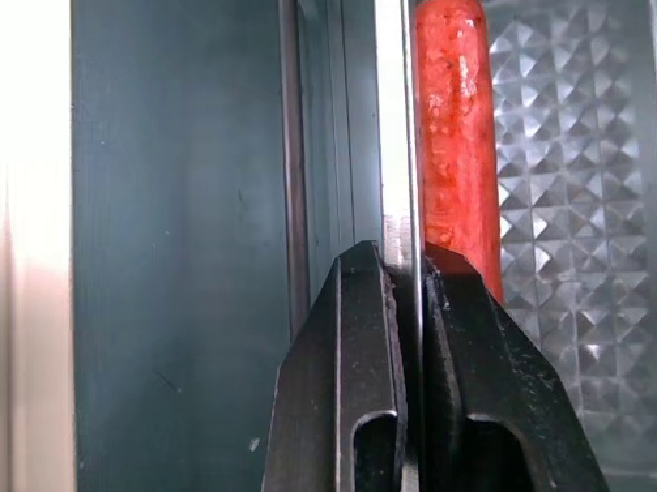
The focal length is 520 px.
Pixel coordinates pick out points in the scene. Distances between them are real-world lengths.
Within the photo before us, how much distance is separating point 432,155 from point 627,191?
146mm

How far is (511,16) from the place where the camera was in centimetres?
23.2

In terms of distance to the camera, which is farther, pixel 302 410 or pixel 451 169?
pixel 451 169

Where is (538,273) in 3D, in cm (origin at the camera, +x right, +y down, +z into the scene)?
(9.2, 1.2, 22.8)

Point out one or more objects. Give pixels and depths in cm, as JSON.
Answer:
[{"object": "sausage tray", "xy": [579, 240], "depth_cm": 22.3}]

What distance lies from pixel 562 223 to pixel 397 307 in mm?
173

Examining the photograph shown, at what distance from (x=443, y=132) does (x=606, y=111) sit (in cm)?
14.6

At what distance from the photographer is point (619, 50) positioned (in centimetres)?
21.8

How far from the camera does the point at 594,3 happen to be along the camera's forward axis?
221mm

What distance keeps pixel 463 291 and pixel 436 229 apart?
0.040m

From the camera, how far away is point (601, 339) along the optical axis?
221 mm

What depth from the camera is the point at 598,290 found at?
0.724 ft

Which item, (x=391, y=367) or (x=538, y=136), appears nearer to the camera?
(x=391, y=367)

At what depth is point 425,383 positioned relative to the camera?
2.88 inches

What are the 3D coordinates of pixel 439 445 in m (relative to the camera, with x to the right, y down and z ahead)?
(0.014, 0.025, 0.065)

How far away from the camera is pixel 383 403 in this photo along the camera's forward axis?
60 mm

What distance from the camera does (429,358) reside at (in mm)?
73
